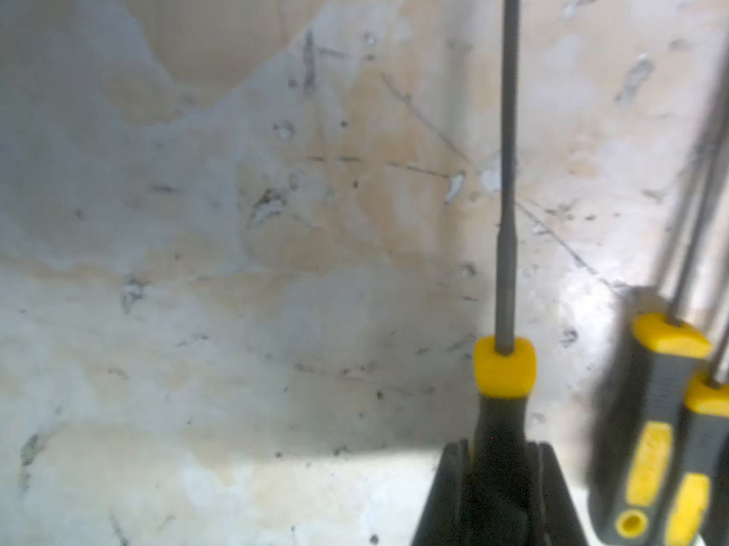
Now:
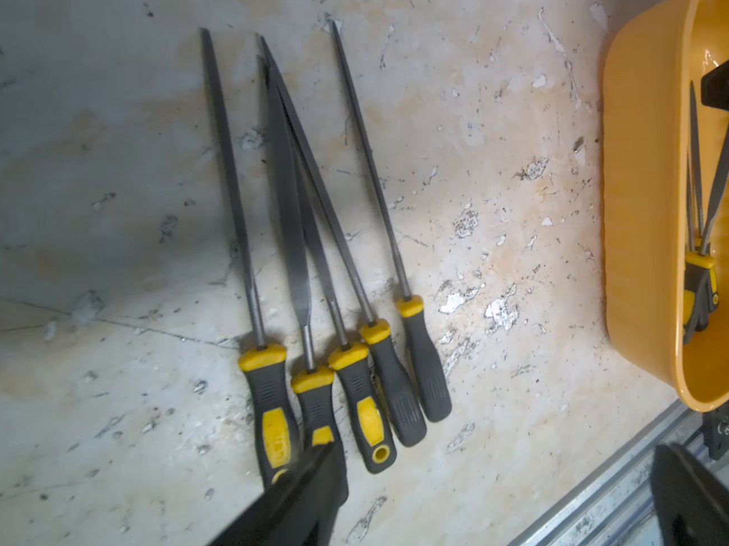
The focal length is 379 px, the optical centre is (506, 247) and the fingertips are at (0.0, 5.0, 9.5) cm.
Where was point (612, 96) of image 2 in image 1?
out of view
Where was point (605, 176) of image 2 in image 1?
out of view
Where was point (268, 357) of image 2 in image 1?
[688, 343]
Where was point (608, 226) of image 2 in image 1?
out of view
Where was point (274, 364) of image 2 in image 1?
[689, 356]
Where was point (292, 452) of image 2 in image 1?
[655, 492]
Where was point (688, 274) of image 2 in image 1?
out of view
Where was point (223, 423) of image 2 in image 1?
[570, 396]
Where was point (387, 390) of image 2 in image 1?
out of view
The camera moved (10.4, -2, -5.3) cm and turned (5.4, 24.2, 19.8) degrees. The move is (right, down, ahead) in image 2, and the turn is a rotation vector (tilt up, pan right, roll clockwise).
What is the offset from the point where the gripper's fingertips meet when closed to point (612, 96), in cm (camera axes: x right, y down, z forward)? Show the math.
In image 1: out of view, so can't triangulate
Depth ~ 23.3 cm
Right of the camera ~ 6.6 cm
Down from the camera ~ -8.7 cm
From the fingertips = (right, down, depth) - fingertips = (6.6, -8.7, 23.3) - (0.0, 5.0, 9.5) = (6.6, -13.7, 13.8) cm
Would the fingertips close on that exact spot? no
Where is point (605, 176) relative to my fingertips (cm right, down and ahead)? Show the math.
In image 1: out of view, so can't triangulate
Depth ~ 24.9 cm
Right of the camera ~ 6.6 cm
Down from the camera ~ -4.4 cm
From the fingertips = (right, down, depth) - fingertips = (6.6, -4.4, 24.9) - (0.0, 5.0, 9.5) = (6.6, -9.4, 15.4) cm
Would the fingertips close on that exact spot? no
